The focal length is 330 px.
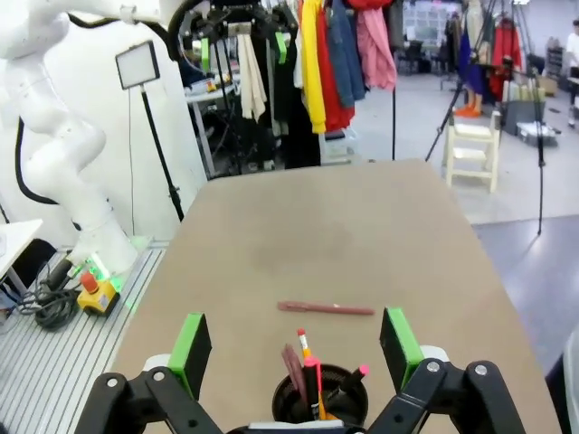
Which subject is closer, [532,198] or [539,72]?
[532,198]

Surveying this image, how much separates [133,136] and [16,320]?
3.584ft

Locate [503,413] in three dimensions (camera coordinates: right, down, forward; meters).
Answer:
(0.063, 0.055, 0.070)

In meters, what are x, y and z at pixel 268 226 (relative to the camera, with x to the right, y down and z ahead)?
(-0.043, 0.003, 0.660)

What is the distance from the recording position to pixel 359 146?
316.8 centimetres

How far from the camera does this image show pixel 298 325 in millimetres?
449

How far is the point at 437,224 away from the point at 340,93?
1265 millimetres

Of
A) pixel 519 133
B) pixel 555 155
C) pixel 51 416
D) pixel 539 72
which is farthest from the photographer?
pixel 539 72

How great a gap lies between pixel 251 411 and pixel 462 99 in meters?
5.16

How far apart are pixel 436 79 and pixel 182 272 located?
6924mm

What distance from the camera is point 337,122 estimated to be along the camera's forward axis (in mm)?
1740

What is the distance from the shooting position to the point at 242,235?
64.9cm

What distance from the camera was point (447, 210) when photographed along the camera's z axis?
0.62m

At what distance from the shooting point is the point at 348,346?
1.339 feet

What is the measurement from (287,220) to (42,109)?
62.4 centimetres

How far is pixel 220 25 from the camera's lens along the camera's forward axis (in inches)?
14.27

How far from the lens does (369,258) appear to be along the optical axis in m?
0.54

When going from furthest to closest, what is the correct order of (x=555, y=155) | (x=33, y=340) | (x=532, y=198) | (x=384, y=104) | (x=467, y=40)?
(x=384, y=104) > (x=467, y=40) > (x=555, y=155) > (x=532, y=198) > (x=33, y=340)

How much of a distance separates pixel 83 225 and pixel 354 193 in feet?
2.17

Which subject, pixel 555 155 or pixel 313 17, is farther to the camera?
pixel 555 155

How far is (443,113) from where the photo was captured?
12.829 ft

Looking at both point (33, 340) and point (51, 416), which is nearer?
point (51, 416)

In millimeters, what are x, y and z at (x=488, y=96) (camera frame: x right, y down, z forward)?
(2731, -1773, 3711)
